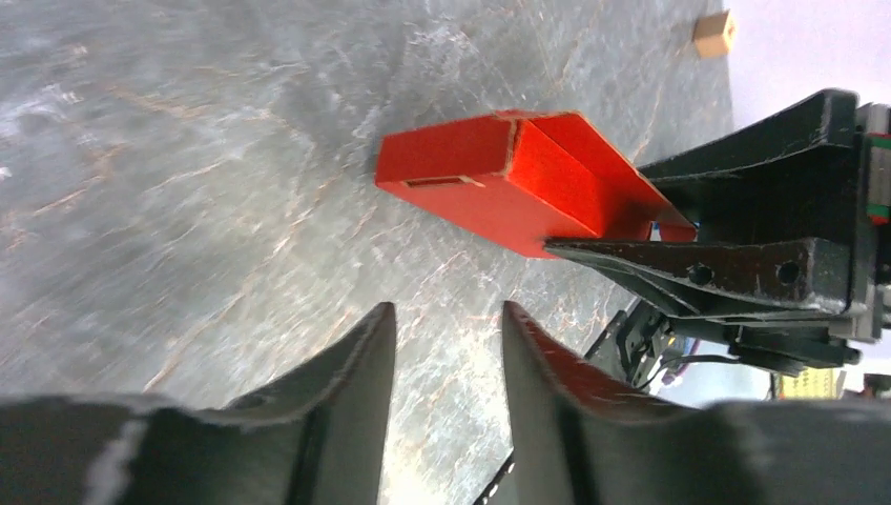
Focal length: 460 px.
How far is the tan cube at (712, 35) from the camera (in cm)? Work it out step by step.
True size ≈ 4.4 cm
Edge pixels: (694, 41), (735, 30)
Apparent size = √((735 − 694)² + (41 − 30)²) = 42 px
Depth = focal length × true size ÷ apparent size = 460 × 4.4 ÷ 42 = 48.2 cm
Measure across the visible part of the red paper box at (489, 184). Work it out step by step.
True size ≈ 12.3 cm
Edge pixels: (376, 184), (650, 184)
Apparent size = 650 − 376 = 274 px
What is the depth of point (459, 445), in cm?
29.0
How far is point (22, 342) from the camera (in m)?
0.145
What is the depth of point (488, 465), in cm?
31.1
